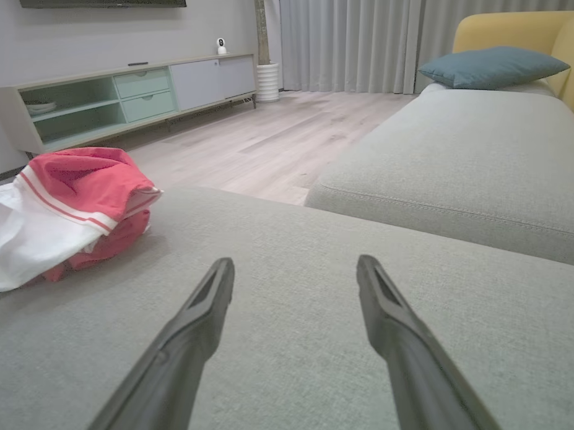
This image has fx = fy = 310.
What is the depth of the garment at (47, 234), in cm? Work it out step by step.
True span: about 12.4 cm
Endpoints: (20, 171), (64, 272)
Span in the image = sqrt((64 - 20)^2 + (272 - 171)^2) = 110 px
Depth = focal length * true span / span in the image = 310 * 12.4 / 110 = 34.9 cm
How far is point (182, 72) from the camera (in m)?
2.294
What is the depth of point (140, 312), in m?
0.281
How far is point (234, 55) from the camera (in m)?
2.693
